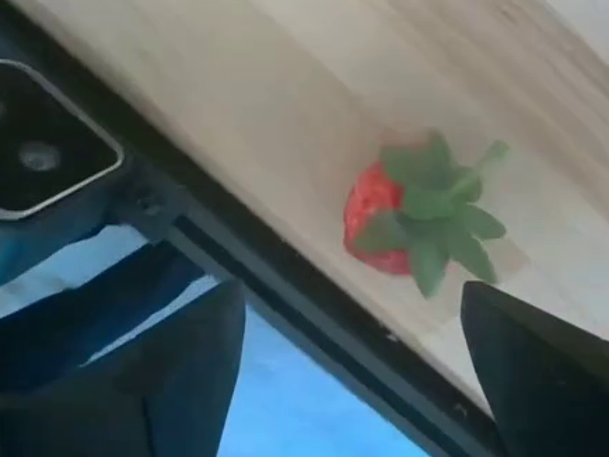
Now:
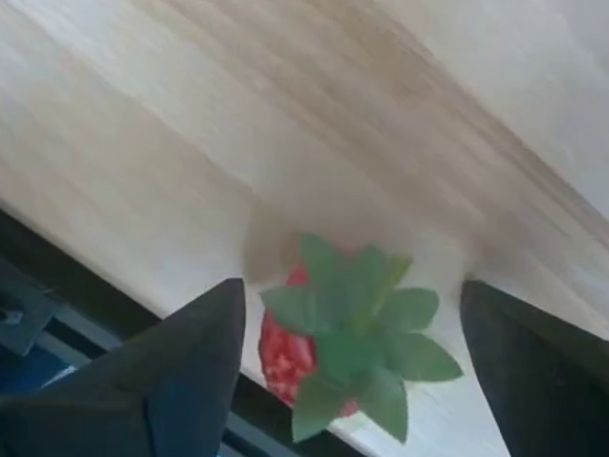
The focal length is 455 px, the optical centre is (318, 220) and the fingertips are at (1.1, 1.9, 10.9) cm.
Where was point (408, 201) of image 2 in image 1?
[499, 115]
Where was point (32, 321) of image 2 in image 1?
[167, 213]
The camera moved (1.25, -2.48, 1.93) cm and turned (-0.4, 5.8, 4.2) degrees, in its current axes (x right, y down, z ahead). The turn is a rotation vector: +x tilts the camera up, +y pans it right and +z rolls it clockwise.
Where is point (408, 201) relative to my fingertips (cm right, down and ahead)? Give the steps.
Match in image 1: (499, 115)
Lens distortion: small
With the camera's turn undone = (499, 115) rotated by (0.4, -5.8, -4.2) degrees = (440, 104)
Parallax in y = 104 - 201 = -97 px
Pixels from centre = 104 - 220 = -116 px
Depth = (focal length * move down - pixels from centre * move ahead) / parallax = (455 * (-2.48) - (-116) * 1.93) / (-97) = (-1128.4 - (-223.88)) / (-97) = -904.52 / (-97) = 9.3 cm
Right of the camera = (x - centre x) * depth / focal length = (408 - 318) * 9.3 / 455 = 1.8 cm
Down from the camera = (y - centre y) * depth / focal length = (201 - 220) * 9.3 / 455 = -0.4 cm
Offset = (right, down, depth) - fingertips = (1.8, -0.4, 9.3) - (1.1, 1.9, 10.9) = (0.7, -2.3, -1.6) cm
Is that point where the fingertips would close? no
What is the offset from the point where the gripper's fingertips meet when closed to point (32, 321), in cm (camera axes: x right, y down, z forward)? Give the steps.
Match in image 1: (167, 213)
Lens distortion: small
With the camera's turn undone = (167, 213) rotated by (0.4, -5.8, -4.2) degrees = (114, 223)
Parallax in y = 223 - 321 = -98 px
Pixels from centre = 223 - 220 = 3 px
Depth = (focal length * move down - pixels from centre * move ahead) / parallax = (455 * (-2.48) - 3 * 1.93) / (-98) = (-1128.4 - 5.79) / (-98) = -1134.19 / (-98) = 11.6 cm
Right of the camera = (x - centre x) * depth / focal length = (32 - 318) * 11.6 / 455 = -7.3 cm
Down from the camera = (y - centre y) * depth / focal length = (321 - 220) * 11.6 / 455 = 2.6 cm
Offset = (right, down, depth) - fingertips = (-7.3, 2.6, 11.6) - (1.1, 1.9, 10.9) = (-8.4, 0.7, 0.7) cm
Is that point where the fingertips would close? no
